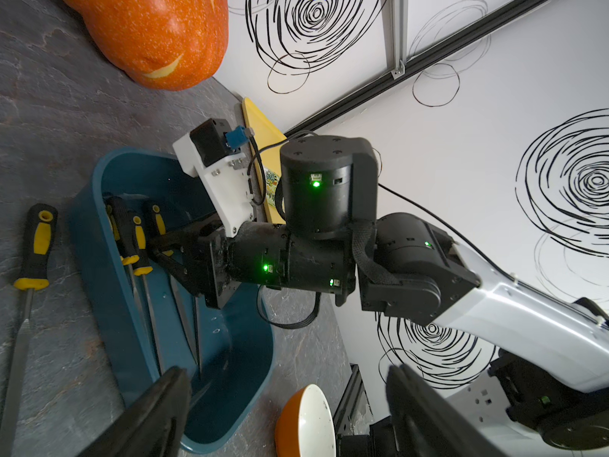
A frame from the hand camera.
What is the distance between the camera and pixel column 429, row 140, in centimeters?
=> 77 cm
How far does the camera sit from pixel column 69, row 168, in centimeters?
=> 22 cm
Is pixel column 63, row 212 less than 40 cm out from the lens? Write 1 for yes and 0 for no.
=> 1
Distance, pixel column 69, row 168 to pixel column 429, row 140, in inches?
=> 32 in
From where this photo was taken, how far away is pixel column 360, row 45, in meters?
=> 0.68 m
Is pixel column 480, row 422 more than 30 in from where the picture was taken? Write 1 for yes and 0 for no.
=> 0
